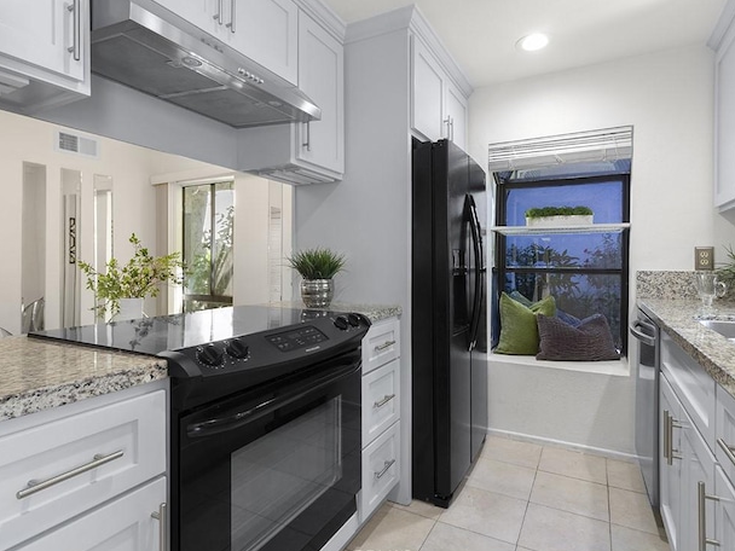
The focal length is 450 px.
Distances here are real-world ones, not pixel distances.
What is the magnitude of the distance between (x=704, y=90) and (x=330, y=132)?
82.8 inches

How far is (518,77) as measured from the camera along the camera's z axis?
115 inches

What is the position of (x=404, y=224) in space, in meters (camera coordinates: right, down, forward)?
(0.18, -0.25, 2.15)

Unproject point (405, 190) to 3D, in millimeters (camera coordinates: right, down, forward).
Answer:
(182, -406, 2137)

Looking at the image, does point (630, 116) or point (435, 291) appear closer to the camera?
point (435, 291)

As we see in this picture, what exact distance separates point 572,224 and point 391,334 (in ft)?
5.19

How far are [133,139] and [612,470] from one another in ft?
9.30

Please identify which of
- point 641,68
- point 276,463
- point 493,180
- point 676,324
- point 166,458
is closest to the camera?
point 166,458

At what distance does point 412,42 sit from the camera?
2.17 metres

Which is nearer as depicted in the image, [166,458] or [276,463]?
[166,458]

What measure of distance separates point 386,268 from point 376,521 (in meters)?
1.15

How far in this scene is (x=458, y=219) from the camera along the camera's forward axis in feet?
7.11

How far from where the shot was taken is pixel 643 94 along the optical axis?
103 inches

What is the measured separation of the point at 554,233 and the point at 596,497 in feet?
5.38

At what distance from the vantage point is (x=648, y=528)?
1910 mm

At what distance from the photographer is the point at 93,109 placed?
1.56 m

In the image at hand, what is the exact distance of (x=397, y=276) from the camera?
85.7 inches

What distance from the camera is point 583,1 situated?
6.79 ft

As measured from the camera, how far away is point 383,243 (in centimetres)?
221

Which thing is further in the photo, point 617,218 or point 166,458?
point 617,218

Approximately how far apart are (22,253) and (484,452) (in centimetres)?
247

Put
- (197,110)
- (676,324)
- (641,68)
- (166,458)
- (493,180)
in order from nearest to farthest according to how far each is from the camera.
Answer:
(166,458) < (676,324) < (197,110) < (641,68) < (493,180)

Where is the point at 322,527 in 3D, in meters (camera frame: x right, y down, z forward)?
(-0.16, 0.87, 1.54)
